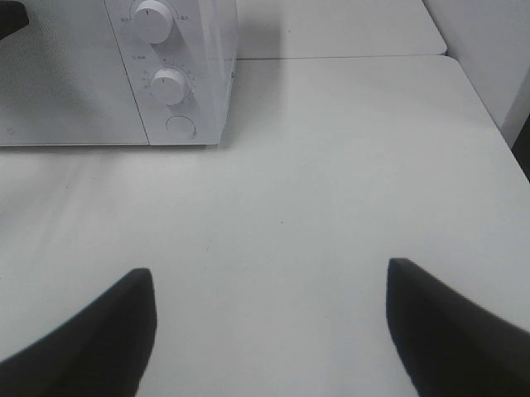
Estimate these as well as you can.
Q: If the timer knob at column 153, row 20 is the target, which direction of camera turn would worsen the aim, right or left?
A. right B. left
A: A
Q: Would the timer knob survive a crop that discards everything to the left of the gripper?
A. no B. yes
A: A
